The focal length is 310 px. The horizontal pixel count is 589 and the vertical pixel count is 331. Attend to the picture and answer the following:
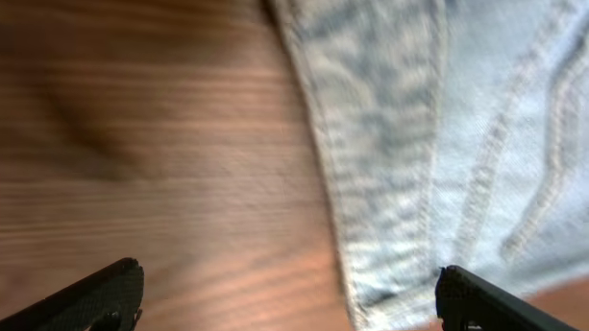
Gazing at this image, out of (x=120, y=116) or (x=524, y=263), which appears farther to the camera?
(x=524, y=263)

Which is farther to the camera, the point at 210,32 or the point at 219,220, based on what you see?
the point at 219,220

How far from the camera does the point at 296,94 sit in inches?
4.16

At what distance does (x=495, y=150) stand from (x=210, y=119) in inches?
4.97

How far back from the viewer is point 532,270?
0.213 meters

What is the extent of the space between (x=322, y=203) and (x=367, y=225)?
3.0 cm

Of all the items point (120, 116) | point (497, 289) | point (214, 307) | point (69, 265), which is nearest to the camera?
point (497, 289)

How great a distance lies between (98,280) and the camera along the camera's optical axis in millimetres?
75

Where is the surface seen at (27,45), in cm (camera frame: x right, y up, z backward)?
(-7.0, 3.2, -8.1)

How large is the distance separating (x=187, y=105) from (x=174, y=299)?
0.097 metres

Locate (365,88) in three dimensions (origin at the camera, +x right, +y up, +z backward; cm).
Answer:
(2.5, 2.7, -11.1)

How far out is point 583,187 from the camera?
6.91 inches

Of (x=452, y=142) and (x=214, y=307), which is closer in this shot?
(x=452, y=142)

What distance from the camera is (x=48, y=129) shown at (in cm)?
9.3

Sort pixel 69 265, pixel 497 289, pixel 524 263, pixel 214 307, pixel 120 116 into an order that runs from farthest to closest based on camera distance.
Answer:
pixel 524 263 > pixel 214 307 > pixel 69 265 > pixel 120 116 > pixel 497 289

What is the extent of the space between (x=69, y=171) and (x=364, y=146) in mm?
105

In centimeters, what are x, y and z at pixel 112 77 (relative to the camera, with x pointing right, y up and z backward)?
(-5.3, 2.6, -9.0)

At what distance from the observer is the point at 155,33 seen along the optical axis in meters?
0.086

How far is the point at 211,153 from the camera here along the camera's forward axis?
4.33 inches

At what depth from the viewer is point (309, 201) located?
5.23 inches

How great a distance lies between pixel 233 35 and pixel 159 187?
0.059 m

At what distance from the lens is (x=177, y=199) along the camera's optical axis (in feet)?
0.382
